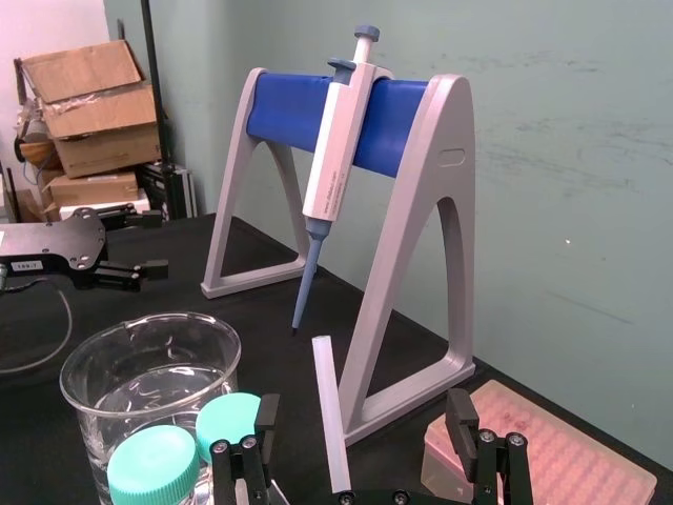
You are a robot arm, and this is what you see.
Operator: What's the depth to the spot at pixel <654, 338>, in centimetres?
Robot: About 54.7 centimetres.
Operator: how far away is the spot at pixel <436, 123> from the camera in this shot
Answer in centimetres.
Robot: The camera is 26.3 centimetres from the spot at pixel <436, 123>.
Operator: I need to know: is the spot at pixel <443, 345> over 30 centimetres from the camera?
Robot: Yes.
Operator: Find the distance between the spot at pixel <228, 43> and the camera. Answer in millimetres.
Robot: The camera is 1227 millimetres from the spot at pixel <228, 43>.
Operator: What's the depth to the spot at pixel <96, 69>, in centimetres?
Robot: It's roughly 154.2 centimetres from the lens.
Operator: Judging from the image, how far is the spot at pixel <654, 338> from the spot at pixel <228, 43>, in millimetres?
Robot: That's roughly 1261 millimetres.
